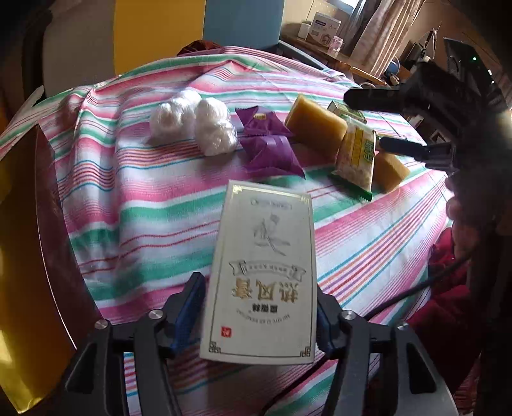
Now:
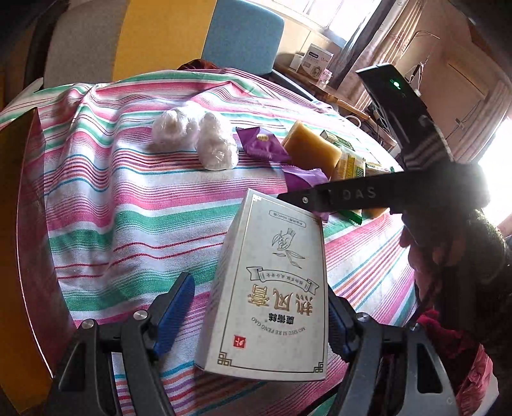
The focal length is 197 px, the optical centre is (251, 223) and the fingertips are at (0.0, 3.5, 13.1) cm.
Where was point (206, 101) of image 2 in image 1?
[205, 84]
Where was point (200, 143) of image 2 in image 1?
[196, 132]
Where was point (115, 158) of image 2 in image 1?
[118, 158]
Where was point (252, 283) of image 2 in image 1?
[235, 277]
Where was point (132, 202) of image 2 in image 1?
[136, 198]
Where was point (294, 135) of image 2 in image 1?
[297, 110]
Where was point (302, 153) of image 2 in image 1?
[306, 128]
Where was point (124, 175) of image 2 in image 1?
[126, 174]
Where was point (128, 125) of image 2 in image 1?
[128, 123]
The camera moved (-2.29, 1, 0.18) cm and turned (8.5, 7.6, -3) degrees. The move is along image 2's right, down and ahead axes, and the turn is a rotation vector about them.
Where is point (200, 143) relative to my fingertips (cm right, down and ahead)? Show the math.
Same point in image 1: (196, 132)
Lens distortion: noticeable, but triangulation still works here
With the camera's turn undone = (196, 132) rotated by (-8.5, -7.6, 3) degrees = (175, 159)
Shift in x = 175 - 200 = -25 px
Pixels from centre = 175 - 251 = -76 px
Depth = (focal length × move right - pixels from centre × move ahead) / shift = (197 × (-2.29) - (-76) × 0.18) / (-25) = (-451.13 - (-13.68)) / (-25) = -437.45 / (-25) = 17.5 cm
Right of the camera ≈ -5.0 cm
Down from the camera ≈ -7.7 cm
From the fingertips = (right, down, depth) - fingertips = (-5.0, -7.7, 17.5) - (0.0, 3.5, 13.1) = (-5.0, -11.2, 4.4) cm
If I closed now, would that point be between the fingertips? no
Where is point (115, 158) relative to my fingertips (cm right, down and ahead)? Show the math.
Same point in image 1: (118, 158)
Lens distortion: noticeable, but triangulation still works here
With the camera's turn undone = (118, 158) rotated by (-8.5, -7.6, 3) degrees = (86, 176)
Shift in x = 86 - 115 = -29 px
Pixels from centre = 86 - 251 = -165 px
Depth = (focal length × move right - pixels from centre × move ahead) / shift = (197 × (-2.29) - (-165) × 0.18) / (-29) = (-451.13 - (-29.7)) / (-29) = -421.43 / (-29) = 14.5 cm
Right of the camera ≈ -12.8 cm
Down from the camera ≈ -6.1 cm
From the fingertips = (right, down, depth) - fingertips = (-12.8, -6.1, 14.5) - (0.0, 3.5, 13.1) = (-12.8, -9.6, 1.4) cm
If I closed now, would that point be between the fingertips? no
